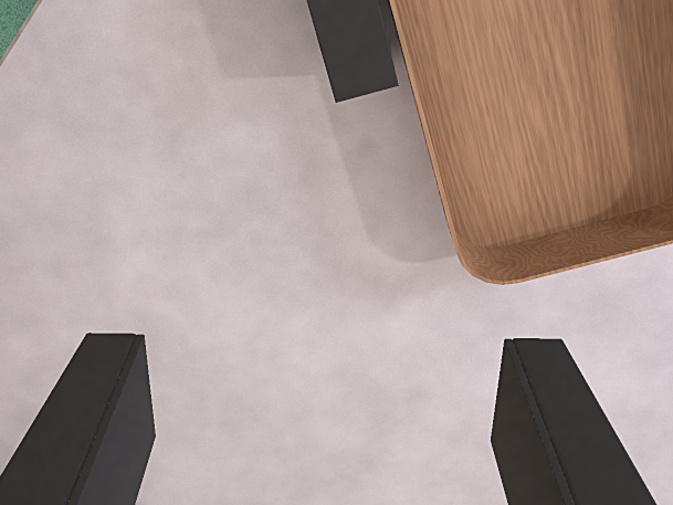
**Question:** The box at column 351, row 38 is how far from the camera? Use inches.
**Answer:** 13in.

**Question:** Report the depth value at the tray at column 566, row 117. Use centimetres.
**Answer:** 39cm.

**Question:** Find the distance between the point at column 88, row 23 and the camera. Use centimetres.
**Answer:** 37cm.

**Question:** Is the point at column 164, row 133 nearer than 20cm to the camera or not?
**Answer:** Nope.

